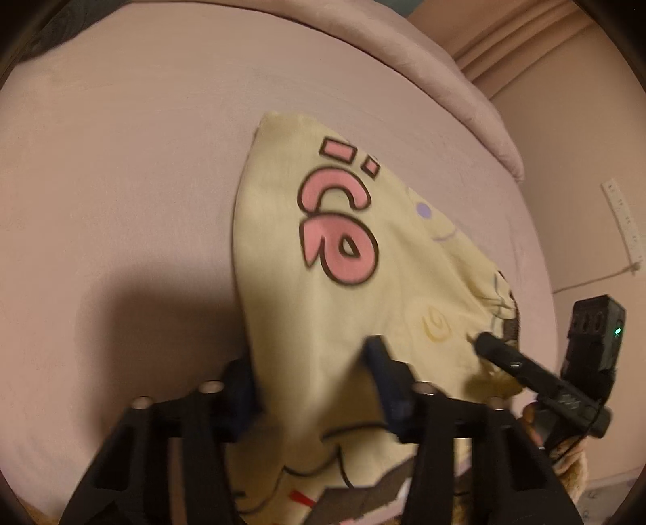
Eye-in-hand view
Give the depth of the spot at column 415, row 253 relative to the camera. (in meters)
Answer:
0.157
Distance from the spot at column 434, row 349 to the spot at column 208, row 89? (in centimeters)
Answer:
26.8
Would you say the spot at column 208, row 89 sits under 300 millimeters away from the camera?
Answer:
yes
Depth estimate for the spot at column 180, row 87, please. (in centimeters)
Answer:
14.1
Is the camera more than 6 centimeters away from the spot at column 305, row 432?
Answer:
yes
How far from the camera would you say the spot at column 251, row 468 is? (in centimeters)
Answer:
8.2
